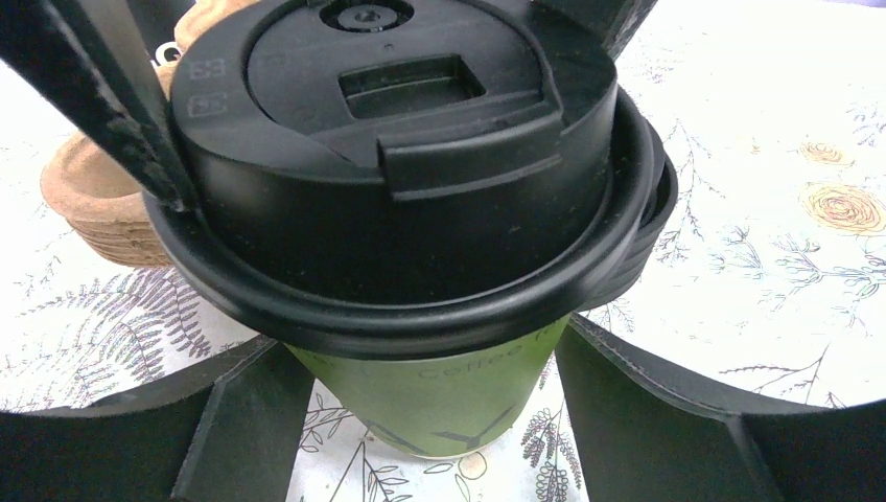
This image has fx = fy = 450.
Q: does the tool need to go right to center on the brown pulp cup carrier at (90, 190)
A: no
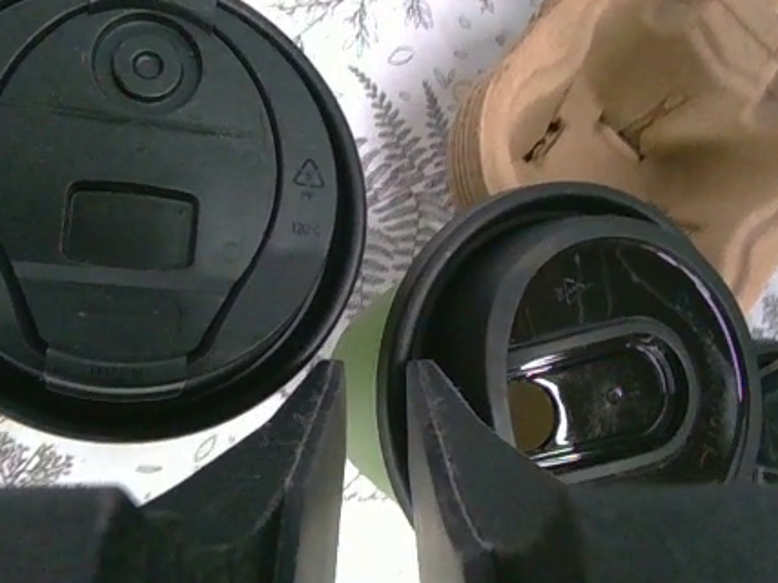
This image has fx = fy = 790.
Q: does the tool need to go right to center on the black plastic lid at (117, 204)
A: no
